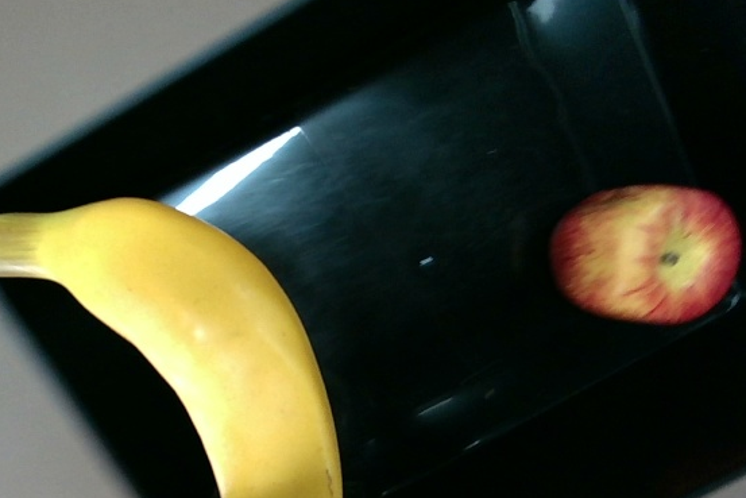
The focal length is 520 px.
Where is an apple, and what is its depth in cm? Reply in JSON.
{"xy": [642, 254], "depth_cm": 22.5}
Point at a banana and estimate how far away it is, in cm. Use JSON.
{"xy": [151, 269], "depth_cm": 13.4}
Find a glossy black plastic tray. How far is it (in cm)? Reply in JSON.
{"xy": [397, 141], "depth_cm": 27.6}
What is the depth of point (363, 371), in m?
0.299
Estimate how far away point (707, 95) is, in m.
0.256
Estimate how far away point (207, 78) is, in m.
0.185
